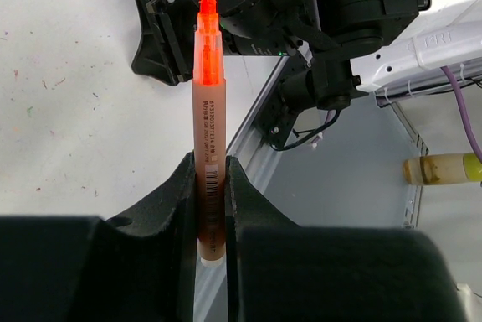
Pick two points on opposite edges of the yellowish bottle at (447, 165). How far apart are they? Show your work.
Real span: about 6.9 cm
Edge pixels: (447, 155), (448, 184)
Span in pixels = sqrt((448 - 447)^2 + (184 - 155)^2) = 29 px
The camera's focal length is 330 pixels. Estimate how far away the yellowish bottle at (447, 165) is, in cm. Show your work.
Depth = focal length * real span / span in pixels = 330 * 6.9 / 29 = 78.5 cm
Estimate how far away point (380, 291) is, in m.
0.031
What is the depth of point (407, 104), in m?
0.903
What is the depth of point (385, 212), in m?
0.733
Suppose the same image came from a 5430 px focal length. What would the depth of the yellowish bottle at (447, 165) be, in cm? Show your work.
Depth = focal length * real span / span in pixels = 5430 * 6.9 / 29 = 1292.0 cm
